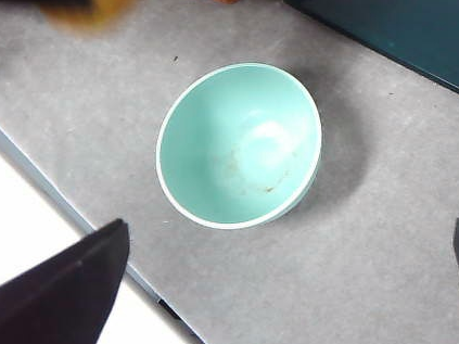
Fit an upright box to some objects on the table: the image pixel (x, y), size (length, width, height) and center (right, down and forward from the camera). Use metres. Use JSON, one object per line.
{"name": "mint green bowl", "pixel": [240, 148], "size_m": [0.116, 0.110, 0.058], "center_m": [0.014, -0.017, 0.361]}

